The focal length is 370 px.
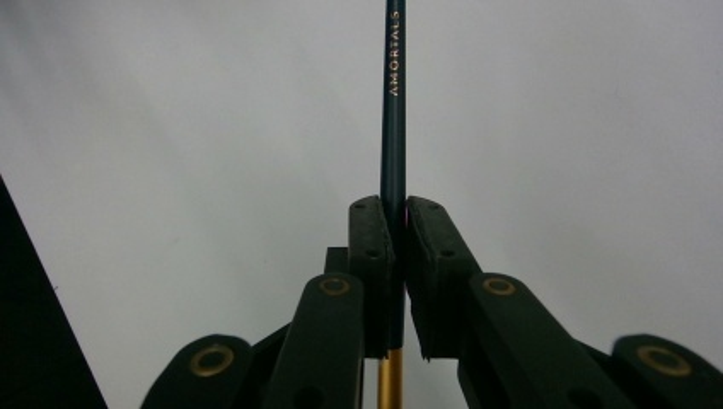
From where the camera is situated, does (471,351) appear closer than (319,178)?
Yes

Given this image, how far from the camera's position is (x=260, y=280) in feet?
0.645

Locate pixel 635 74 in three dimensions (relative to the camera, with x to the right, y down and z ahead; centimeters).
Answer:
(14.7, -7.0, 19.7)

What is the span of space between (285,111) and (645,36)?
7.91 inches

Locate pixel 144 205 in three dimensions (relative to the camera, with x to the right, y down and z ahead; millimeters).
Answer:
(-122, 1, 208)

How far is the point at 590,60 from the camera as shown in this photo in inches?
7.88

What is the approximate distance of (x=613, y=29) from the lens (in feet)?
0.662

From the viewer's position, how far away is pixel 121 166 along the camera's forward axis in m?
0.213

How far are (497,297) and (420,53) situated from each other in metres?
0.175

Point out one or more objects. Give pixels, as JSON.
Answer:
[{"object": "pencil", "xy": [393, 103]}]

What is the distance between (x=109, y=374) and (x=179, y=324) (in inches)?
1.77

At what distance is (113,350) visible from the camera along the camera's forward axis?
0.197 meters

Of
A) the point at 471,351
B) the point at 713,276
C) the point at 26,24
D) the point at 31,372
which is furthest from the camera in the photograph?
the point at 26,24

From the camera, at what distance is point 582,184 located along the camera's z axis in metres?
0.191

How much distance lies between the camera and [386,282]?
7.2 cm

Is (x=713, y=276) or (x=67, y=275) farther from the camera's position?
(x=67, y=275)

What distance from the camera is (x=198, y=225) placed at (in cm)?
20.4

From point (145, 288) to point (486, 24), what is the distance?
23.9 cm
